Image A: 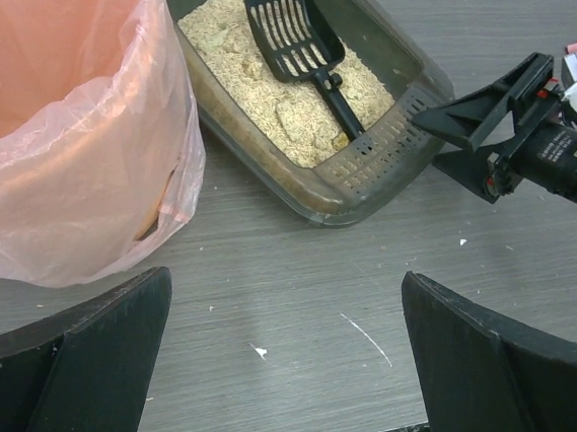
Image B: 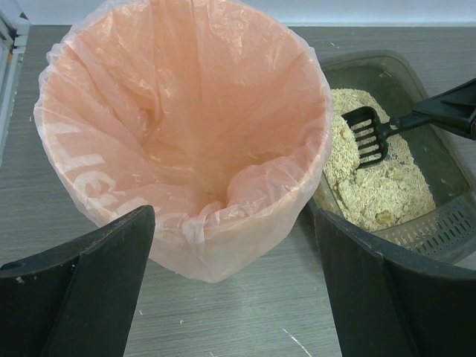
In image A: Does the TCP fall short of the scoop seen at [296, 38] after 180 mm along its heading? yes
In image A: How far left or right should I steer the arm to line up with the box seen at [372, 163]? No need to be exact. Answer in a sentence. Seen from the wrist camera, the box seen at [372, 163] is offset from the fingertips by 87 mm to the right.
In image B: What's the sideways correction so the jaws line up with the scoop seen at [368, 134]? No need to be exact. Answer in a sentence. The arm's lateral step to align the jaws with the scoop seen at [368, 134] is 215 mm to the right.
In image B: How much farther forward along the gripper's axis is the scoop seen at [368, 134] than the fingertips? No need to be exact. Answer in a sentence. Ignoring sideways offset, the scoop seen at [368, 134] is ahead of the fingertips along the approach axis by 276 mm.
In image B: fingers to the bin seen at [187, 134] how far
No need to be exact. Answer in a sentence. From the fingertips, the distance to the bin seen at [187, 134] comes to 276 mm.
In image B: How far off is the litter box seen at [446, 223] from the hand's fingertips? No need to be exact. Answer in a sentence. The gap between the jaw tips and the litter box seen at [446, 223] is about 391 mm.
